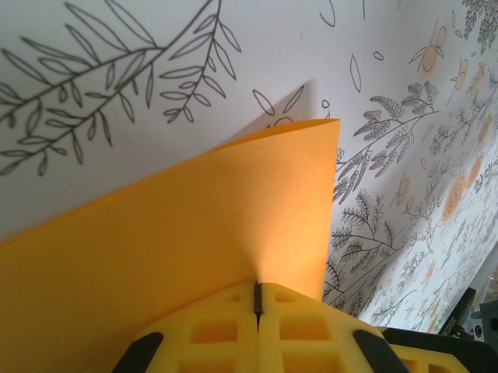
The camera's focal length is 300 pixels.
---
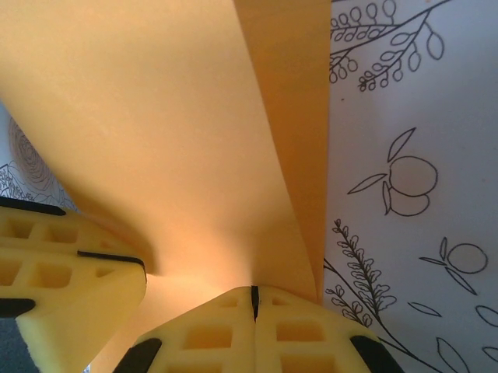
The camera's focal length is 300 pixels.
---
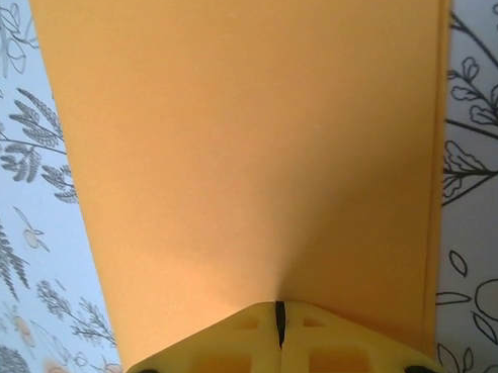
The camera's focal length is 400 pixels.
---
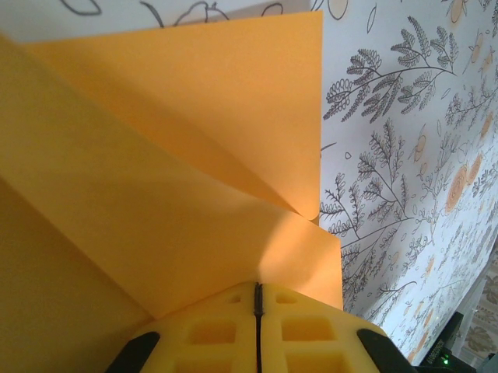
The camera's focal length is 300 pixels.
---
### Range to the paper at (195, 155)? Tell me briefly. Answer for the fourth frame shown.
The paper at (195, 155) is at a depth of 65 millimeters.

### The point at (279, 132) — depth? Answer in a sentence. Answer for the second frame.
The camera is separated from the point at (279, 132) by 75 millimeters.

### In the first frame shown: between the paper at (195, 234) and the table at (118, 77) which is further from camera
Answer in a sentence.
Ranking the paper at (195, 234) and the table at (118, 77) by depth, the farther comes out as the paper.

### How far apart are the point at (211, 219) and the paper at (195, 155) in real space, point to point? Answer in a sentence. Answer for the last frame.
The segment joining the point at (211, 219) and the paper at (195, 155) has a length of 16 millimeters.

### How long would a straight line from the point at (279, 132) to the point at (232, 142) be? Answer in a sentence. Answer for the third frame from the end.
The point at (232, 142) lies at a distance from the point at (279, 132) of about 13 millimeters.

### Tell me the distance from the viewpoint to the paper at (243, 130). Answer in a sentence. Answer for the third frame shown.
The distance from the camera to the paper at (243, 130) is 81 millimeters.

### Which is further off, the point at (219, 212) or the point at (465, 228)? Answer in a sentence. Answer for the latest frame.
Between the point at (219, 212) and the point at (465, 228), the object deeper in the scene is the point at (465, 228).

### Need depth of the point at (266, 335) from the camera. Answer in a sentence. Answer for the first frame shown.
From where the picture was taken, the point at (266, 335) is about 62 millimeters away.

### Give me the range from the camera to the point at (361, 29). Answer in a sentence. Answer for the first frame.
The z-distance from the camera to the point at (361, 29) is 91 millimeters.

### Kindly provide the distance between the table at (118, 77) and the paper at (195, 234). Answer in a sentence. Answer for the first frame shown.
The distance separating the table at (118, 77) and the paper at (195, 234) is roughly 37 millimeters.

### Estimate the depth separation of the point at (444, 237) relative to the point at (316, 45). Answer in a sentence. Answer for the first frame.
The point at (444, 237) sits deeper in the scene than the point at (316, 45), by 168 millimeters.

